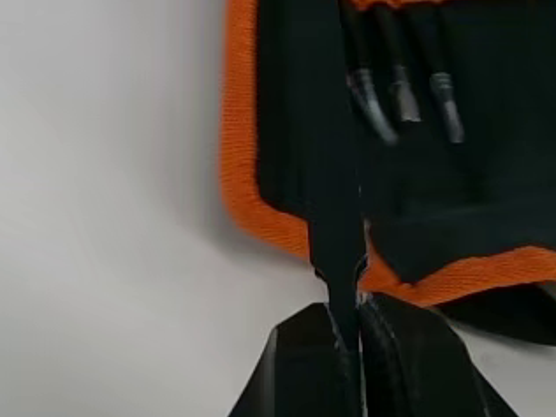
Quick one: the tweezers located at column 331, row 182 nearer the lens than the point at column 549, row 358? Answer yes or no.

Yes

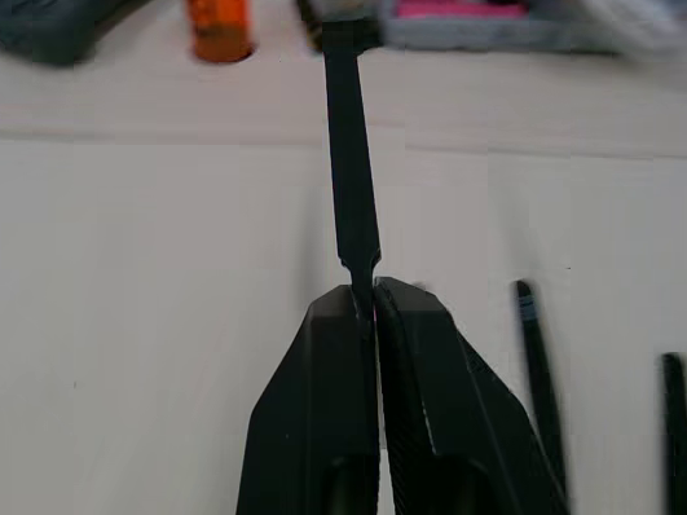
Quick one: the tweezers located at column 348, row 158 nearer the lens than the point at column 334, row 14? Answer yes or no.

Yes

